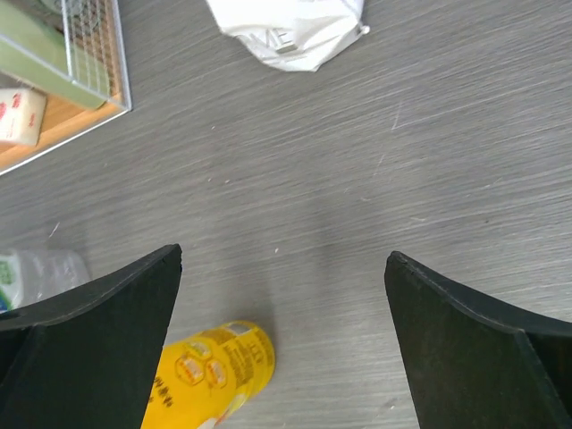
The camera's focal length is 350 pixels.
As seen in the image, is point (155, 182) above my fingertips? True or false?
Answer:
True
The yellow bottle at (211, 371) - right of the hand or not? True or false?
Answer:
False
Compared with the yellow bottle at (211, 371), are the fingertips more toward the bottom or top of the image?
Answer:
Top
